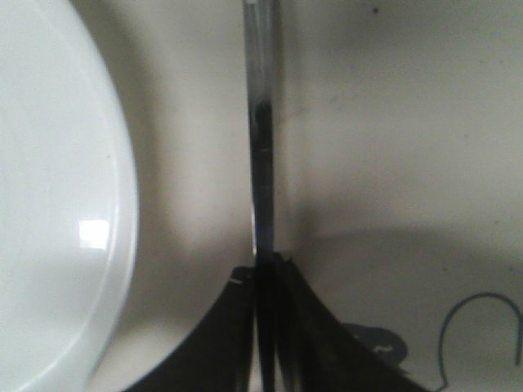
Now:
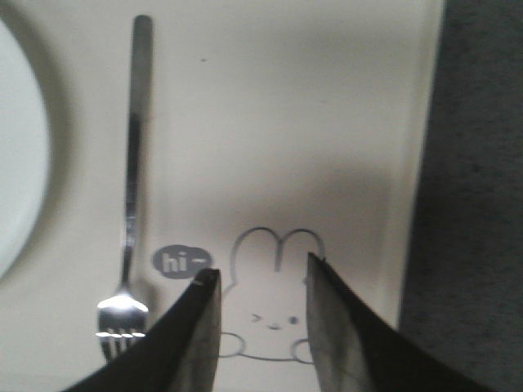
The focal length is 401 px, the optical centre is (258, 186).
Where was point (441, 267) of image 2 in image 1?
out of view
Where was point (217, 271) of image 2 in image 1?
on the gripper
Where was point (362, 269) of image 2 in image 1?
out of view
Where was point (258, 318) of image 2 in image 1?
out of view
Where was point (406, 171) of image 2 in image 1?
out of view
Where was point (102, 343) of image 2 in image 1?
out of view
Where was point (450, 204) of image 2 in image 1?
out of view
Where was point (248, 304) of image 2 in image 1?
out of view
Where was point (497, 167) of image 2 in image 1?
out of view
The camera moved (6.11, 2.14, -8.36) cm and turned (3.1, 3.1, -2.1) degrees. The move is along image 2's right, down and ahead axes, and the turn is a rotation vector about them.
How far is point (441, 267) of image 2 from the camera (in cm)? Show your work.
In image 1: out of view, so can't triangulate
Estimated depth ≈ 21.3 cm
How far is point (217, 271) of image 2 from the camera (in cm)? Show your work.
In image 1: it moves with the camera, so can't triangulate
Estimated depth ≈ 12.0 cm
